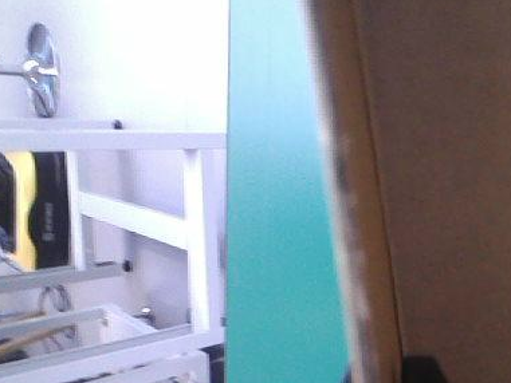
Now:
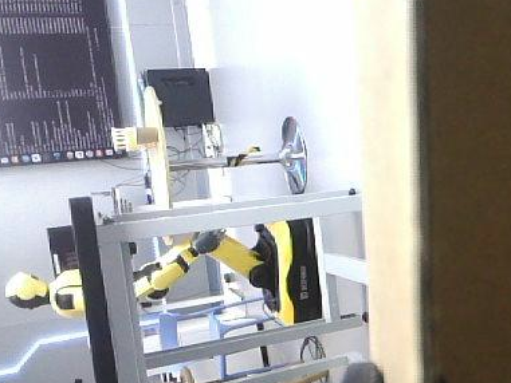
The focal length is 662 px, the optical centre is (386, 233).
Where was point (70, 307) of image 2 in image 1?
out of view
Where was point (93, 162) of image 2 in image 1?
out of view
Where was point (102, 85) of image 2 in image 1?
out of view
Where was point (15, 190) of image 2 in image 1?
out of view
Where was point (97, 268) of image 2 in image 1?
out of view
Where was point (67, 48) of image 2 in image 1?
out of view
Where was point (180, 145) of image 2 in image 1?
out of view
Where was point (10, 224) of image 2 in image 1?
out of view
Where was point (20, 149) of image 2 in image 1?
out of view
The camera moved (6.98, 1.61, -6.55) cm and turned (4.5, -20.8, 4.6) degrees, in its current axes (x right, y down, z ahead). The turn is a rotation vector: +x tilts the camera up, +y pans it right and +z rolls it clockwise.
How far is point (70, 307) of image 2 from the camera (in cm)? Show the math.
Same point in image 1: out of view, so can't triangulate
Depth by eye ≈ 268.2 cm
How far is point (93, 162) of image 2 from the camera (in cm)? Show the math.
Same point in image 1: out of view, so can't triangulate
Depth by eye ≈ 445.6 cm
